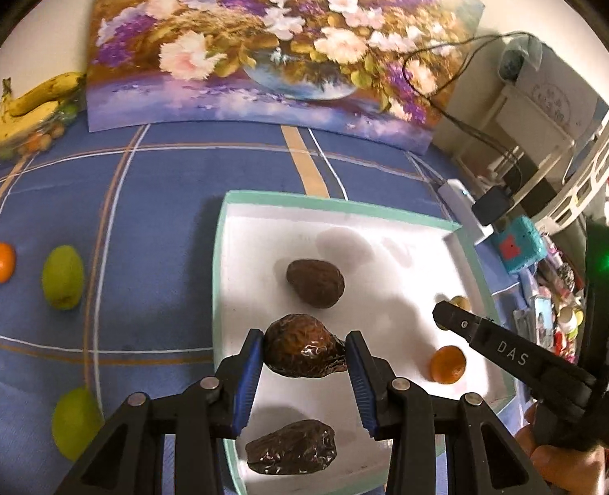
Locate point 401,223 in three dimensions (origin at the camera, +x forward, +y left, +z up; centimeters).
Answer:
(26.4, -10.8, 2.8)

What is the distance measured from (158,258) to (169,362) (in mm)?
82

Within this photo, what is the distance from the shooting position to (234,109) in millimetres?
299

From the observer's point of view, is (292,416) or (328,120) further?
(328,120)

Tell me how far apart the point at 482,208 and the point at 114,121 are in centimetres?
55.4

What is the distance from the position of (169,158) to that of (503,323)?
48.0 centimetres

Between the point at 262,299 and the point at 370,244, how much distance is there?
12.4 centimetres

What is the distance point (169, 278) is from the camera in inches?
6.68

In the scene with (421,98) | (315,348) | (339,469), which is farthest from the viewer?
(421,98)

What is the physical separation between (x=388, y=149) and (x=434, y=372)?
36.3cm

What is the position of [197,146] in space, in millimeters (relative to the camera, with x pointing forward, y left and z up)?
(258, 124, 120)

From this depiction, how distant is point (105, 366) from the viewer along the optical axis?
0.118 m

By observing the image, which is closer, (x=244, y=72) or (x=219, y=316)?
(x=219, y=316)

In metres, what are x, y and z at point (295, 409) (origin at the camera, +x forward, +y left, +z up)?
(0.144, 0.006, -0.109)

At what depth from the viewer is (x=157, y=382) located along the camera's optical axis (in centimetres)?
12.7

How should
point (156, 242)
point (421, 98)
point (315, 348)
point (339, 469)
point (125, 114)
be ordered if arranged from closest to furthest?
point (315, 348), point (339, 469), point (156, 242), point (125, 114), point (421, 98)

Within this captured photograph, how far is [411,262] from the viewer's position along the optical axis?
25.4 centimetres

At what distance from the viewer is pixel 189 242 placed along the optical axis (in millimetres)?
191

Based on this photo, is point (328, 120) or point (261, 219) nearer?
point (261, 219)

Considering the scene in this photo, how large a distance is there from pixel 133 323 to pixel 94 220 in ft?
0.365

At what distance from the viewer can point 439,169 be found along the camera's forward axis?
17.57 inches

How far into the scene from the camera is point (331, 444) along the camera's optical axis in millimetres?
114

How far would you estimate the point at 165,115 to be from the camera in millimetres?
269
